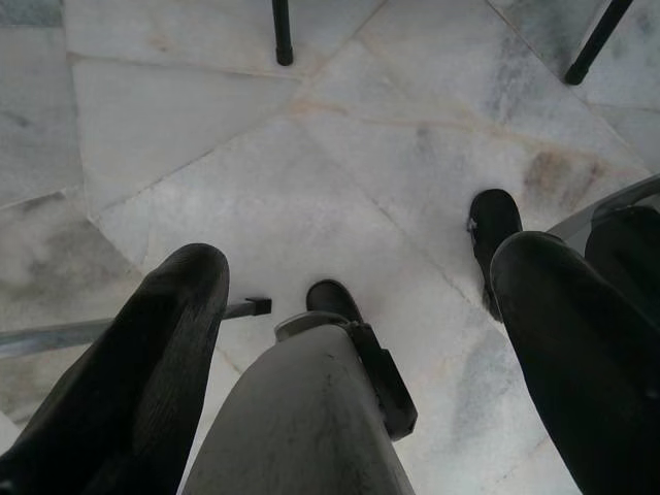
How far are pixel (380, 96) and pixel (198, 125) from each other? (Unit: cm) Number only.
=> 26.1
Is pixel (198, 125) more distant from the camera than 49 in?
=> Nope.
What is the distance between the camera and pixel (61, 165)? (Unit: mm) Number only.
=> 587
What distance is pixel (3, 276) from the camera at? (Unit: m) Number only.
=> 0.591
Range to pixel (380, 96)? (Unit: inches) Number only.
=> 22.8
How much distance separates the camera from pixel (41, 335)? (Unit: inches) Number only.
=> 14.0
